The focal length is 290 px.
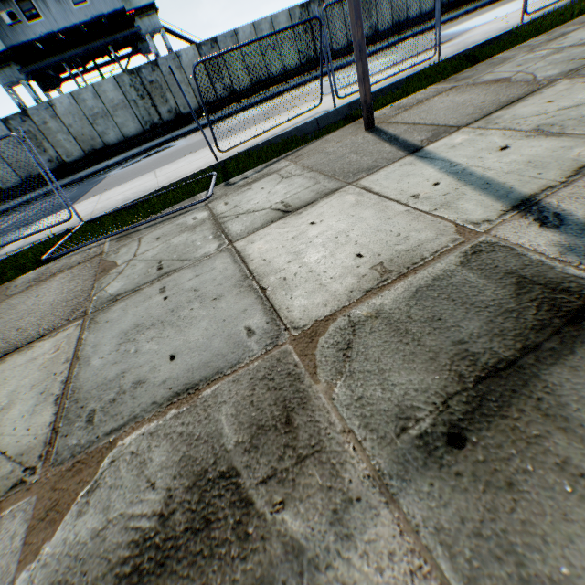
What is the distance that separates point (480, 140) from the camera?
13.0ft

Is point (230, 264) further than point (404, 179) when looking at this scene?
No

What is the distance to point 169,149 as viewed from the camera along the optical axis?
14.2 metres

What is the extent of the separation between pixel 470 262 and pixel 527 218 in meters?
0.75

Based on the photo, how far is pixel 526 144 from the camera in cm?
347

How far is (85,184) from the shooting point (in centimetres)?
1407

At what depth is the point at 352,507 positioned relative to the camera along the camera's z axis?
54.4 inches

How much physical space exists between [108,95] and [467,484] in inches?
873

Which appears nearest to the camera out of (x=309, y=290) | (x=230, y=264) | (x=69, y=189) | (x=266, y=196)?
(x=309, y=290)

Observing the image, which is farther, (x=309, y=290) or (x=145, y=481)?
(x=309, y=290)

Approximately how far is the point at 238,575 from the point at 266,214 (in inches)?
150

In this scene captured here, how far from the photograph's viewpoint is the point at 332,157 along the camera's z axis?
527 centimetres

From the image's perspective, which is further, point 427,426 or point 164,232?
point 164,232

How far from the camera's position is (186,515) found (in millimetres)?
1576

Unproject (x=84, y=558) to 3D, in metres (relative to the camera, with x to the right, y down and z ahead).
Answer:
(-1.12, 1.43, 1.57)

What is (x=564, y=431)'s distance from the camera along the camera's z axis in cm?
135

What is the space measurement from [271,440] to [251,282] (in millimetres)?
1662

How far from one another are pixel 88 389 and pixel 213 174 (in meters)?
5.78

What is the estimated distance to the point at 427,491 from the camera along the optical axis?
134 cm

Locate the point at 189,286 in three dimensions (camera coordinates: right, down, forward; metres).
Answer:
(-1.19, -0.07, 3.38)

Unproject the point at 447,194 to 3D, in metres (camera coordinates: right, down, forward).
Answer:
(1.69, -1.07, 3.19)

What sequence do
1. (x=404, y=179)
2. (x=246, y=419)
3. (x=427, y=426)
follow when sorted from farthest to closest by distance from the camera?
1. (x=404, y=179)
2. (x=246, y=419)
3. (x=427, y=426)

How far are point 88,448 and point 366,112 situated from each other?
652 centimetres
